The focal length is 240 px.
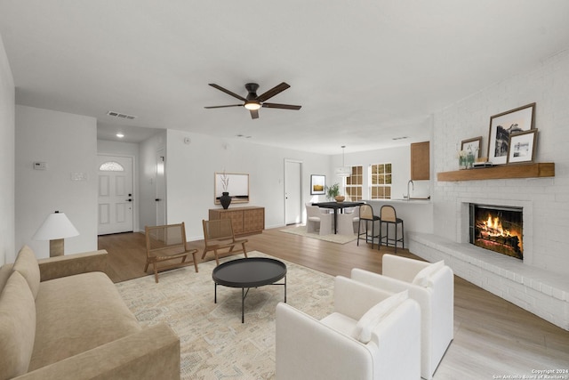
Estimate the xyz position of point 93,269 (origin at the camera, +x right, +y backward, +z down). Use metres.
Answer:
(-2.09, -2.63, 0.87)

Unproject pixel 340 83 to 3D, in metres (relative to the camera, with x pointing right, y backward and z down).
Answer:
(0.73, -3.18, -1.41)

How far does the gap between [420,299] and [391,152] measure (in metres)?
7.56

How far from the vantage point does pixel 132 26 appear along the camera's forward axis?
80.9 inches

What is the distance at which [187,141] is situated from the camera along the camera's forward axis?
5844mm

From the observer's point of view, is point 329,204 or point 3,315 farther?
point 329,204

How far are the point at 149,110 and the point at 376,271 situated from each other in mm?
4687

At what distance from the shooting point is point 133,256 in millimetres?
4621

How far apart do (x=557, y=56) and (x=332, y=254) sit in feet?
13.0

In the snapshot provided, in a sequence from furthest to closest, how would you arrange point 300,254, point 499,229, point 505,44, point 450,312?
point 300,254 > point 499,229 > point 505,44 > point 450,312

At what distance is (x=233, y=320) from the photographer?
7.94 feet

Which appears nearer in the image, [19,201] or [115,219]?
[19,201]

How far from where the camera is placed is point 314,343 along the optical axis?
1250 millimetres

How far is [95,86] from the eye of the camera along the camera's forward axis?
3.23 m

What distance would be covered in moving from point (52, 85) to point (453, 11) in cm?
461

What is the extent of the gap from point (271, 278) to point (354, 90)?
275 cm

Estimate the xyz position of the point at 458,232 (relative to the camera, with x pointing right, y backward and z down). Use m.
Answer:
(2.86, -3.96, 0.70)

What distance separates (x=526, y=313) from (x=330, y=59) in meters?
3.34

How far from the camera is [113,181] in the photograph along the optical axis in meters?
6.93

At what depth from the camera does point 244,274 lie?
2680 mm

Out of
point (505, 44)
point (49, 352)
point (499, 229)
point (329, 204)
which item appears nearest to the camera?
point (49, 352)

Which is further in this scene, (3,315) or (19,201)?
(19,201)

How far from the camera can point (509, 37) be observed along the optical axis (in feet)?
7.39
